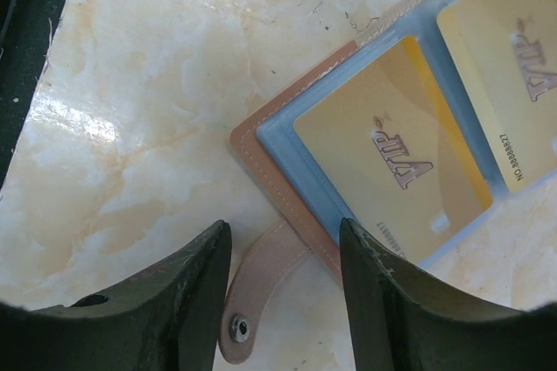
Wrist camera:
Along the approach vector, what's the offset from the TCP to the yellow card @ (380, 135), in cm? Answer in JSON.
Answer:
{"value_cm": 2.1}
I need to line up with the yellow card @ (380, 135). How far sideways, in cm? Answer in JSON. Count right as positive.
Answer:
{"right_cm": 3.6}
